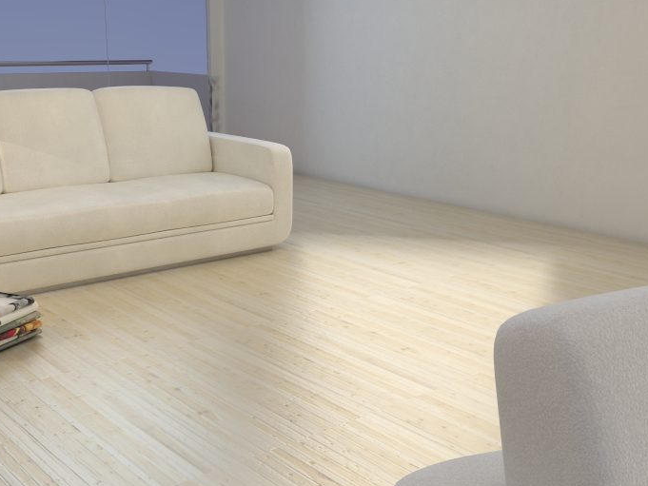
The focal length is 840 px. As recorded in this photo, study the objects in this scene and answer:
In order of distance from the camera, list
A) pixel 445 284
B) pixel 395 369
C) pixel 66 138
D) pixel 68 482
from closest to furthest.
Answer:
pixel 68 482, pixel 395 369, pixel 445 284, pixel 66 138

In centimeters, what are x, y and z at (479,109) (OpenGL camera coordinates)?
(103, 88, -569)

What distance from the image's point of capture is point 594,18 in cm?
497

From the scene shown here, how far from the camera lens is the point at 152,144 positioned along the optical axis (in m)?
4.63

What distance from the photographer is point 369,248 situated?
4696 millimetres

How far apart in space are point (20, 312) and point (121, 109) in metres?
1.72

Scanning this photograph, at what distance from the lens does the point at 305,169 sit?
7.16 m

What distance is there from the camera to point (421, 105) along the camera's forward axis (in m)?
6.07

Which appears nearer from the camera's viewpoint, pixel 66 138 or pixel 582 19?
pixel 66 138

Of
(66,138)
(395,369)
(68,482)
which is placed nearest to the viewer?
(68,482)

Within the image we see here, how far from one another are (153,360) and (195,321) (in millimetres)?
446

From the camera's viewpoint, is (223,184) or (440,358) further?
(223,184)

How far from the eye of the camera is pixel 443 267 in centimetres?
432

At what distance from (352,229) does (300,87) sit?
7.51 ft

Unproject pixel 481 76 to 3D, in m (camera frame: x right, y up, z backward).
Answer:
(1.03, 1.09, -5.64)

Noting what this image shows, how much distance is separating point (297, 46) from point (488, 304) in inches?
154

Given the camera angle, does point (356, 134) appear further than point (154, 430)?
Yes

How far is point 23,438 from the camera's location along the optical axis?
241 centimetres

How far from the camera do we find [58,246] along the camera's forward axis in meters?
3.80

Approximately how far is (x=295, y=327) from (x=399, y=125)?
3.19m

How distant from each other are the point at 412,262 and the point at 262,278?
839 mm

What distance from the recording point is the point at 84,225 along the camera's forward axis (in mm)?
3833

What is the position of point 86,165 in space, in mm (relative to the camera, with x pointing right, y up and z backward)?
(-1236, 404, -4385)
